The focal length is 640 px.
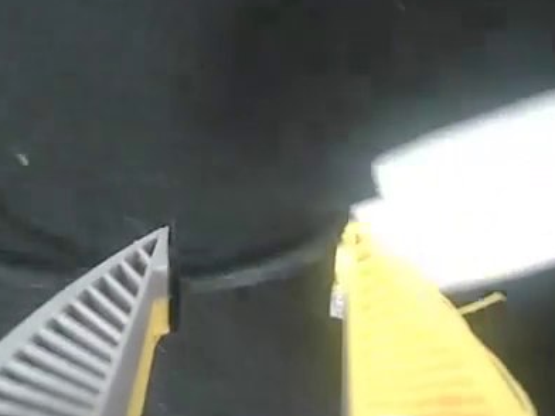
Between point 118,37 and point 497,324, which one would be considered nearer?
point 118,37

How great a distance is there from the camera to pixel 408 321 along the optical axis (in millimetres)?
102

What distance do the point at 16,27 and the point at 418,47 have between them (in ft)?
0.313

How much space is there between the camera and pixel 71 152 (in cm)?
15.4

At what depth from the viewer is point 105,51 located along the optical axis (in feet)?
0.487

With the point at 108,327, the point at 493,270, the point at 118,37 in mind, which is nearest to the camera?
the point at 108,327

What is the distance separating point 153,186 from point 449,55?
0.078 m

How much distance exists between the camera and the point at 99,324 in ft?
0.314

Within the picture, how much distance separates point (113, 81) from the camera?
15.0cm

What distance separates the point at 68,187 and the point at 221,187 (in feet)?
0.123

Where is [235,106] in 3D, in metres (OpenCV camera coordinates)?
(-0.010, -0.024, 0.154)

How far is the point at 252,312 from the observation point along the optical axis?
16.7 cm

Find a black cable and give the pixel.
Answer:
[245,276]

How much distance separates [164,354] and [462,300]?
0.077 metres

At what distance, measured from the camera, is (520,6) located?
153 millimetres

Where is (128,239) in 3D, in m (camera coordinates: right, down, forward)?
(-0.037, 0.008, 0.160)

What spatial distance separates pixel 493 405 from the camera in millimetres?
87
